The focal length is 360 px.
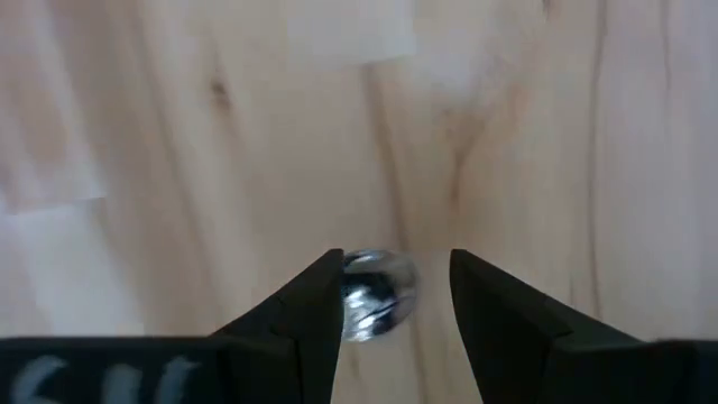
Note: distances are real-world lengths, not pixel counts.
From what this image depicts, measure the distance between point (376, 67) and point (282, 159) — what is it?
49 millimetres

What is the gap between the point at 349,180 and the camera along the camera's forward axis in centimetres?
14.0

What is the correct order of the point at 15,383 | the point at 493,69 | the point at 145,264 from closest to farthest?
the point at 15,383, the point at 493,69, the point at 145,264

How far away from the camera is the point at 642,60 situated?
12.6 cm

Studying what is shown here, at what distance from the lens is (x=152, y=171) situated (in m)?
0.144

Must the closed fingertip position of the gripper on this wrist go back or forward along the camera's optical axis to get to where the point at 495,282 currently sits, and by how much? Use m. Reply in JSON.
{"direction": "back", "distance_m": 0.028}

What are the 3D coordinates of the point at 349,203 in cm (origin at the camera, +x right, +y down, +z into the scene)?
(-0.5, 0.0, 14.1)

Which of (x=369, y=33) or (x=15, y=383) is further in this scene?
(x=369, y=33)

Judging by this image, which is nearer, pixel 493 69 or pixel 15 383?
pixel 15 383

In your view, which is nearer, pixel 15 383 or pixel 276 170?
pixel 15 383

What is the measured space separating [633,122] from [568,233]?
46 mm

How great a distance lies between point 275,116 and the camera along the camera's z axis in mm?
137

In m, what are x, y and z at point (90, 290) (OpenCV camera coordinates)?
(-0.117, 0.037, 0.154)

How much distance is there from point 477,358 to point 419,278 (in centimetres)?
5.9

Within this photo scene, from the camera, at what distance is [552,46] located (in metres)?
0.127

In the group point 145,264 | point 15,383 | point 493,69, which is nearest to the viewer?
point 15,383

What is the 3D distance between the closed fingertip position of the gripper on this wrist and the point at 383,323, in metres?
0.043

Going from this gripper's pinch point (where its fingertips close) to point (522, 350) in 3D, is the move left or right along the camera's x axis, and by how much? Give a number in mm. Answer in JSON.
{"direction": "right", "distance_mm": 19}

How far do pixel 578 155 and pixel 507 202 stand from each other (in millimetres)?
30

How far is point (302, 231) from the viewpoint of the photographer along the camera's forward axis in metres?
0.144

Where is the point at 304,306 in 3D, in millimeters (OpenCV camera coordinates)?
(-11, 20, 70)

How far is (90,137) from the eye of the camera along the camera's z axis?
0.143 m

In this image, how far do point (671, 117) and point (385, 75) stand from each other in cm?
10.3

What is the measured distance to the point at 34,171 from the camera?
0.146 m

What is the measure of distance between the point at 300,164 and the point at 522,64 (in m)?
0.088

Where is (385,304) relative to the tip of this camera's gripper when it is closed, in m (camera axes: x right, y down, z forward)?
(-0.002, 0.020, 0.030)

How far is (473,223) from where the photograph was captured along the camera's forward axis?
0.139m
